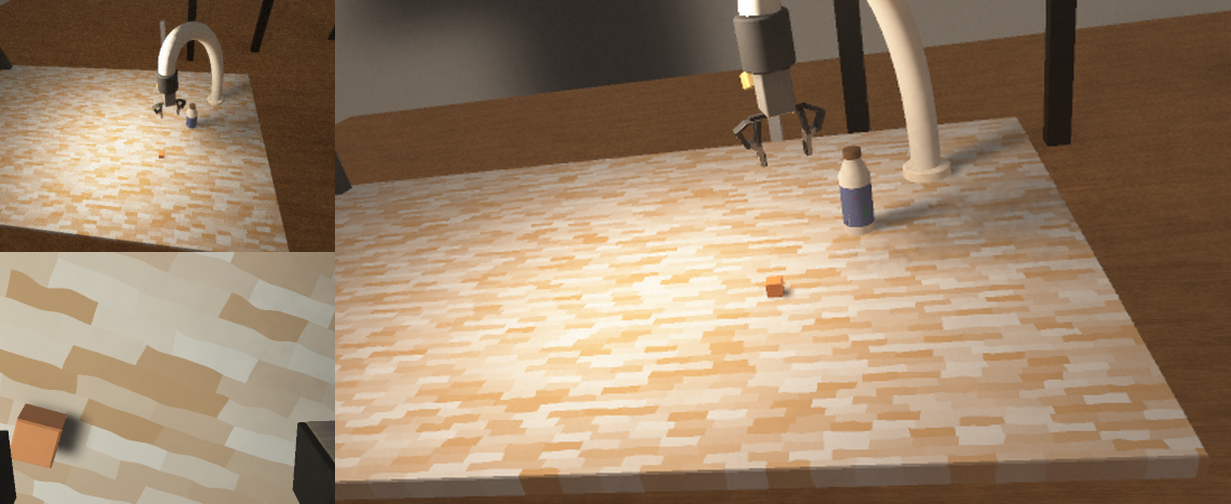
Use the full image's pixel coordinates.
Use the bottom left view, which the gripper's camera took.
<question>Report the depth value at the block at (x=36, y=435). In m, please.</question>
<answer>0.271 meters.</answer>
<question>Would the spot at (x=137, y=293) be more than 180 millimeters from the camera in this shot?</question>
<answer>Yes.</answer>
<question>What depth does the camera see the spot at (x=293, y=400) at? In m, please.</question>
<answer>0.300 meters.</answer>
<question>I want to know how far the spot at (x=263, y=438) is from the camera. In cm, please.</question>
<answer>30.6 centimeters.</answer>
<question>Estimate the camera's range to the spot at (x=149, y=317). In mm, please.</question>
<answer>279 millimeters.</answer>
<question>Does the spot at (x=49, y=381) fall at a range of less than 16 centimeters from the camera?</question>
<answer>No.</answer>
